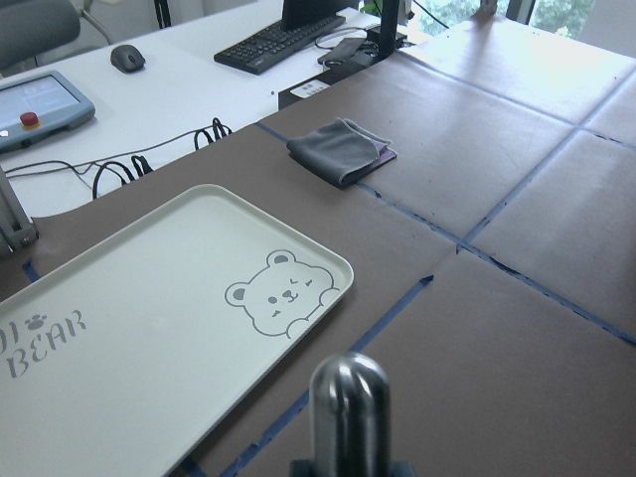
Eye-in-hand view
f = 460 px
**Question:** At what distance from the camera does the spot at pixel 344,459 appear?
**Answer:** Approx. 135 millimeters.

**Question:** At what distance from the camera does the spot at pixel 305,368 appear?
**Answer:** Approx. 450 millimeters.

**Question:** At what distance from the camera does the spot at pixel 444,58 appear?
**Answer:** Approx. 995 millimeters.

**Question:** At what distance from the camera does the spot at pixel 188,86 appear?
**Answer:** Approx. 1075 millimeters.

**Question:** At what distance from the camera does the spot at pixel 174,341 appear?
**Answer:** Approx. 468 millimeters.

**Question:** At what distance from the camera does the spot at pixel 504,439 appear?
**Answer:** Approx. 406 millimeters.

